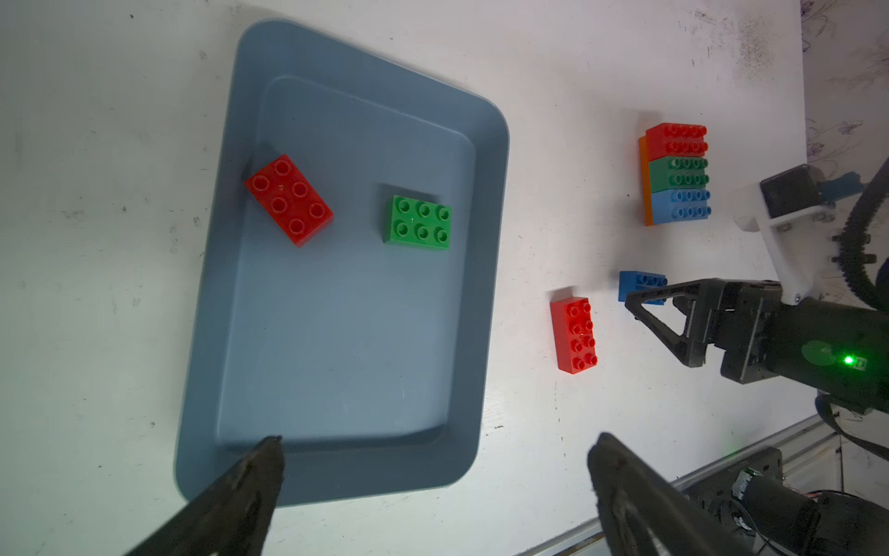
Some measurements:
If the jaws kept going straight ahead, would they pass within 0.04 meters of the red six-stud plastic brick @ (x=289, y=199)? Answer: no
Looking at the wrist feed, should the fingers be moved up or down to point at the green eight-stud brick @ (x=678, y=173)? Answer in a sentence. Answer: It has to go up to point at the green eight-stud brick @ (x=678, y=173).
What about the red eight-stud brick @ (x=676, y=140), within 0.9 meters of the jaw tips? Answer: yes
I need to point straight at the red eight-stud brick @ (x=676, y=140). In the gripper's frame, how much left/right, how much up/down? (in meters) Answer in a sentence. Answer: It's 0.246 meters right and 0.057 meters up in the gripper's frame.
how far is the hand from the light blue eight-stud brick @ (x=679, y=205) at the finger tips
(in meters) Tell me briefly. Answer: About 0.362 meters.
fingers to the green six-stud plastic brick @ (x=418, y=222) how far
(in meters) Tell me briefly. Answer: That's about 0.166 meters.
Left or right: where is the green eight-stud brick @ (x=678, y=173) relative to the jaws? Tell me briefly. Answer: Pretty sure it's right.
